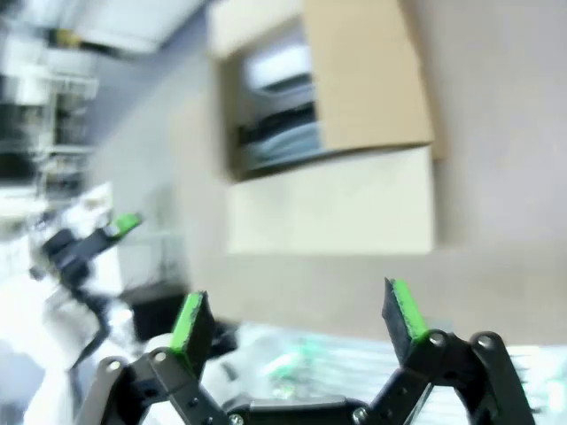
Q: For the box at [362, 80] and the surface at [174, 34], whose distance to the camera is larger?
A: The surface at [174, 34].
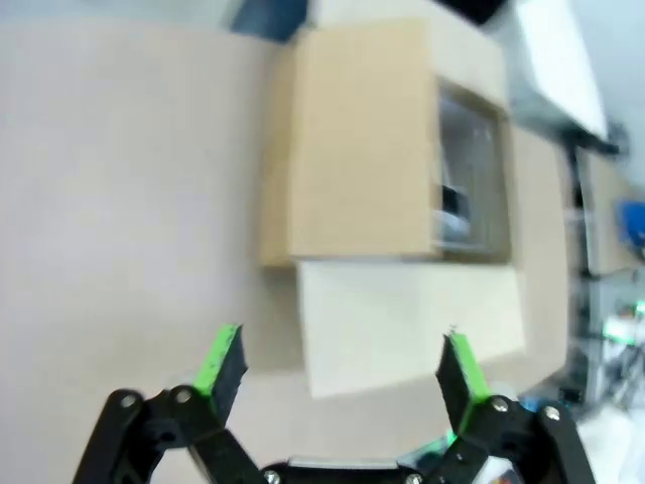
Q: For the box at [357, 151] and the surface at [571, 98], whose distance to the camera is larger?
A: The surface at [571, 98].
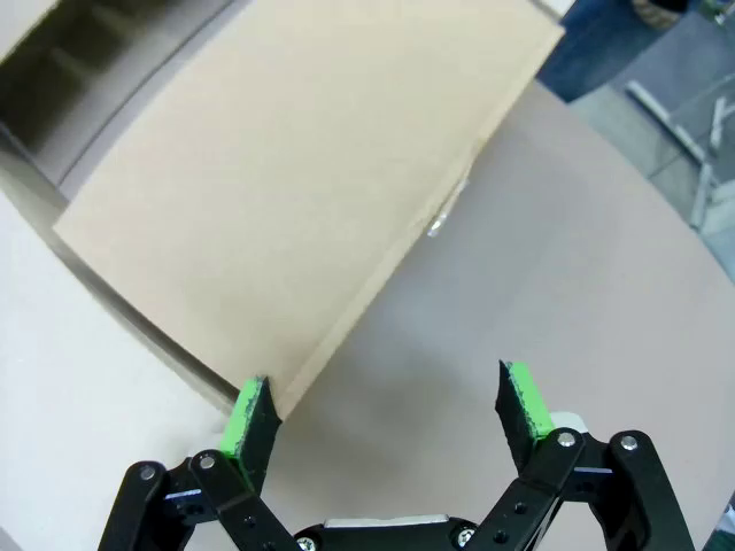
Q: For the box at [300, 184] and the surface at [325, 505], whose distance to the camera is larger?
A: The surface at [325, 505].
